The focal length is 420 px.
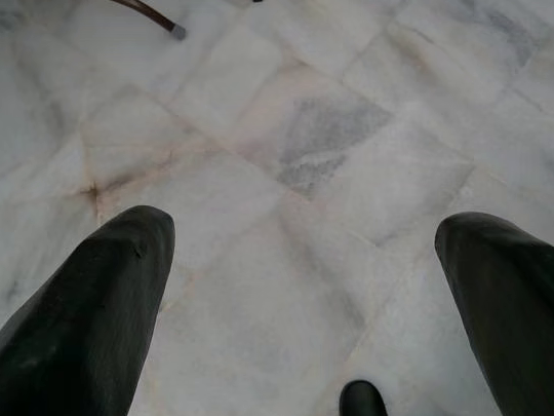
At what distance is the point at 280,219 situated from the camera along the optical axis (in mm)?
679

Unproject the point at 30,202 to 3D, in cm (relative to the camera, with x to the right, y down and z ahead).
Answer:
(-42.0, -0.9, 70.2)

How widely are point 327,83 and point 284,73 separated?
0.272 ft

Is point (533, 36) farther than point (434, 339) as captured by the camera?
Yes

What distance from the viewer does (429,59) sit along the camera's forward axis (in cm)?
76.4

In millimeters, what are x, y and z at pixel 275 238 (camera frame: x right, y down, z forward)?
(-2, 49, 670)

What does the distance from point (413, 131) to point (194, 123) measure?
0.390 m

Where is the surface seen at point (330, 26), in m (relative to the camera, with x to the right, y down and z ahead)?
(0.105, -0.355, 0.793)

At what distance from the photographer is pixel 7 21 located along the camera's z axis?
817 mm

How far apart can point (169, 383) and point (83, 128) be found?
18.25 inches

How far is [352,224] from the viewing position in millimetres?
673

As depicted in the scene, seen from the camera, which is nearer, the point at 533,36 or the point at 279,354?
the point at 279,354

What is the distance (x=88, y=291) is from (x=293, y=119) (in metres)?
0.697

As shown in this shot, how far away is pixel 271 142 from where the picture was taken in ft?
2.370

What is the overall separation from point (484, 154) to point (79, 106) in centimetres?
73.3

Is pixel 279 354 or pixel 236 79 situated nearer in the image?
pixel 279 354

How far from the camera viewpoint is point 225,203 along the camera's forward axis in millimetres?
689

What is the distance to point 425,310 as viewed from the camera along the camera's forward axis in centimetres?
62.8

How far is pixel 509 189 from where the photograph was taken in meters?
0.683

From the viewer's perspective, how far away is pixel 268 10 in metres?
0.809

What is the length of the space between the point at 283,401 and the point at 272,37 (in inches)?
25.07
